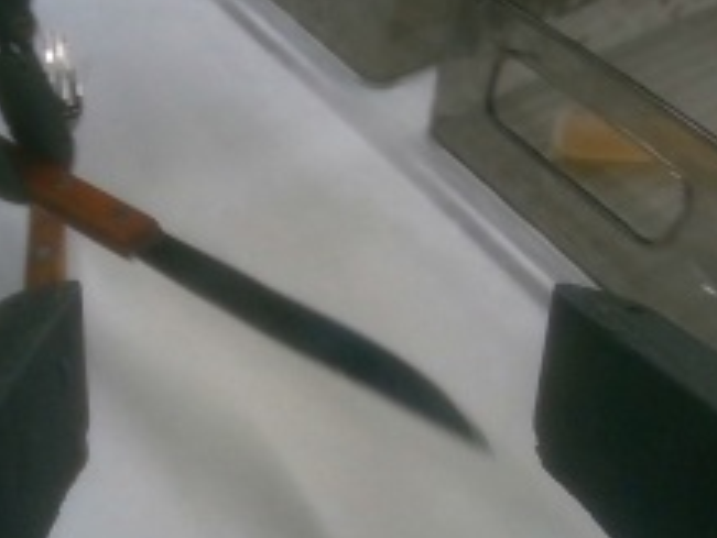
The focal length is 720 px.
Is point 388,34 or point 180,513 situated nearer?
point 180,513

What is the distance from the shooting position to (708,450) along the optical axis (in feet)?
0.247

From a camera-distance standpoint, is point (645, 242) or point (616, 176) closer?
point (645, 242)

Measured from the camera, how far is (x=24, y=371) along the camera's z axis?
0.070m

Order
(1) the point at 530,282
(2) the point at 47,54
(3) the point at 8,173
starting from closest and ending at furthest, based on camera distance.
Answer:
1. (3) the point at 8,173
2. (1) the point at 530,282
3. (2) the point at 47,54

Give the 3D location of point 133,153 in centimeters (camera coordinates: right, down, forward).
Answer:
(-9.8, -5.1, 30.4)

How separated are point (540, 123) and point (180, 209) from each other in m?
0.153

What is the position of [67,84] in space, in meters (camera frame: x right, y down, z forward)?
(-0.139, -0.089, 0.328)

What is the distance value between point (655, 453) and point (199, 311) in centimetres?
19.4

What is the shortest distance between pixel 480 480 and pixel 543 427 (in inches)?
5.00

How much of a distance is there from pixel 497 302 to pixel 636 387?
184 millimetres

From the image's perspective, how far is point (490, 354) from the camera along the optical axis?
0.833ft

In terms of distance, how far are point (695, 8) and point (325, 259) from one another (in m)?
0.250

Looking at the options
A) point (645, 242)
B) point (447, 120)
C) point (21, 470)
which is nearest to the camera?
point (21, 470)

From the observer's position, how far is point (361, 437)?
229 mm

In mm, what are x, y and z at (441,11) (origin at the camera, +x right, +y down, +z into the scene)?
(35, -114, 329)

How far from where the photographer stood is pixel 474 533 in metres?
0.214

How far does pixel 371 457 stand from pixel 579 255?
110 mm

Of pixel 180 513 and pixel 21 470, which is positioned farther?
pixel 180 513

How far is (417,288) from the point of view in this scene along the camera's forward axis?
0.884 ft

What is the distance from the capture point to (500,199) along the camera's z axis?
0.989 feet

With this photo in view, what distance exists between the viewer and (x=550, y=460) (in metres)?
0.102

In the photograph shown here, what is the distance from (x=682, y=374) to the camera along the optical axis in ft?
0.264
